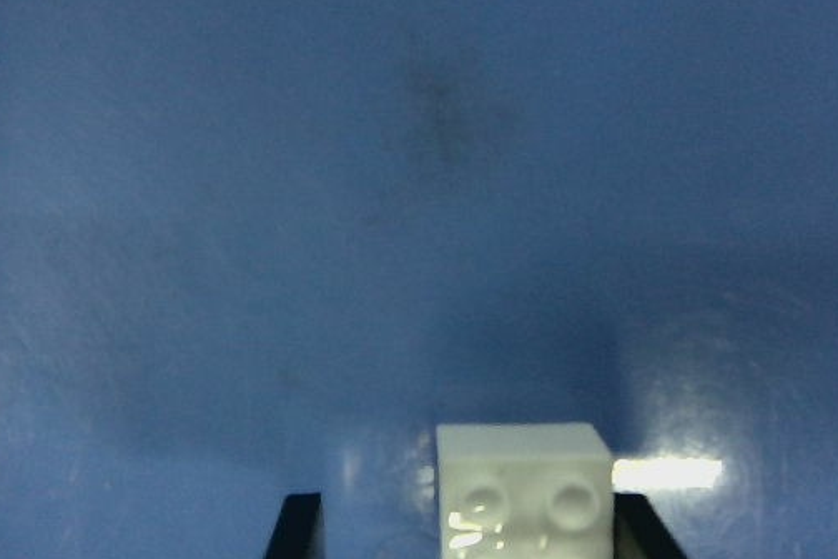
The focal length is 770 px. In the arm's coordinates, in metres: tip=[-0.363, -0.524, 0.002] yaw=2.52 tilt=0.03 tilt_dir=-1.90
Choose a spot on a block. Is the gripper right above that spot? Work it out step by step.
Block: at (527, 496)
Spot straight below the gripper: (471, 526)
Offset right in the picture ≈ 0.010 m
Offset up in the picture ≈ 0.011 m
Picture right, in the arm's axes = (cos(yaw), sin(yaw)) = (cos(2.52), sin(2.52)) = (-0.813, 0.582)
Picture up, in the arm's axes = (-sin(yaw), cos(yaw)) = (-0.582, -0.813)
Move = offset right * picture right + offset up * picture up = 0.010 * (-0.813, 0.582) + 0.011 * (-0.582, -0.813) = (-0.015, -0.003) m
Goal = tip + move = (-0.363, -0.524) + (-0.015, -0.003) = (-0.378, -0.527) m
Length of the move = sqrt((-0.015)^2 + (-0.003)^2) = 0.015 m
Lined up (within 0.02 m)? 0.015 < 0.02, so yes
